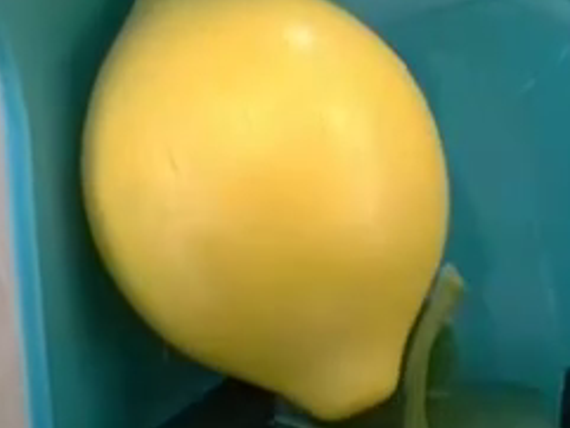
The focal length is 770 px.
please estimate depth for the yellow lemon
7.8 centimeters
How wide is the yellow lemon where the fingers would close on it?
4.3 centimeters
